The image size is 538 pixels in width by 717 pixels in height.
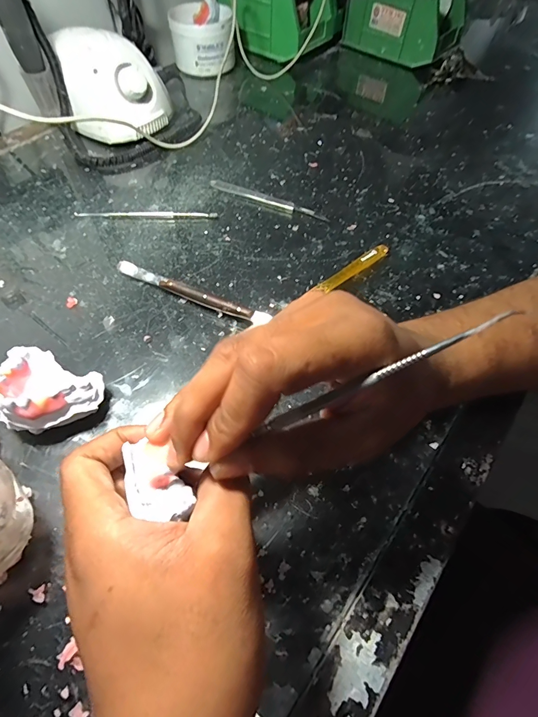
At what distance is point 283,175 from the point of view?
412 mm

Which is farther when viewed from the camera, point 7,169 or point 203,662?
point 7,169

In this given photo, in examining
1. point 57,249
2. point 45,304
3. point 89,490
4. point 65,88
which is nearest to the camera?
point 89,490

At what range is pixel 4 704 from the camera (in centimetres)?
17.5

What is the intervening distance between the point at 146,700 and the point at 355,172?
0.468 m

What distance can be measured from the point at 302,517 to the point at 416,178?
0.394 meters

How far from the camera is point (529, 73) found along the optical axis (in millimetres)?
593

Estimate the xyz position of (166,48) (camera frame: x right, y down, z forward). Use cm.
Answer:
(-16.1, -48.6, 55.9)

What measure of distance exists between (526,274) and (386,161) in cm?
21.2

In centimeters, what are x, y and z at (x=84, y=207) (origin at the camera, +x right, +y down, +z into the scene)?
(-19.3, -15.8, 37.3)

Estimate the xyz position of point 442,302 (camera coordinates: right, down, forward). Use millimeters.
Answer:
(153, -49, 314)

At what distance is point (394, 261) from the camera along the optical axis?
339 millimetres

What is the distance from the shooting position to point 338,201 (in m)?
0.389

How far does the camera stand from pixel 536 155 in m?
0.440

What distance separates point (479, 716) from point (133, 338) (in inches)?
15.12

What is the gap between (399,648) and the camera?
18.9 centimetres

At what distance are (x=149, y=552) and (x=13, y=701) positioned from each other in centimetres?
13.9

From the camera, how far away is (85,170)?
1.342ft

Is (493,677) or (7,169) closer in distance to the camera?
(493,677)

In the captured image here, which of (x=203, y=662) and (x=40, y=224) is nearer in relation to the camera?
(x=203, y=662)

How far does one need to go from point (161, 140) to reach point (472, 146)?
15.13 inches

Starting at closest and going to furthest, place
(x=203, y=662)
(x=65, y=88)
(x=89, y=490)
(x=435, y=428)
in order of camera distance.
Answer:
(x=203, y=662)
(x=89, y=490)
(x=435, y=428)
(x=65, y=88)

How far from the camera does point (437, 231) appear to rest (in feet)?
1.195
